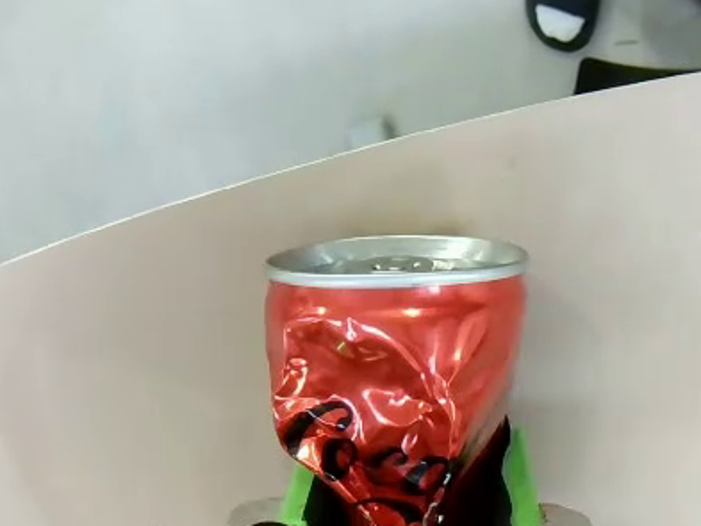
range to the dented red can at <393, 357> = 11.5 cm
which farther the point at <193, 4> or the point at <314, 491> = The point at <193, 4>
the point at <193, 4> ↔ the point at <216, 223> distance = 87.1 cm
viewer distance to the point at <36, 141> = 93.7 cm
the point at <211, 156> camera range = 94.2 cm
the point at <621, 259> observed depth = 14.7 cm
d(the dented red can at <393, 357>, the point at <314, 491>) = 3.2 cm
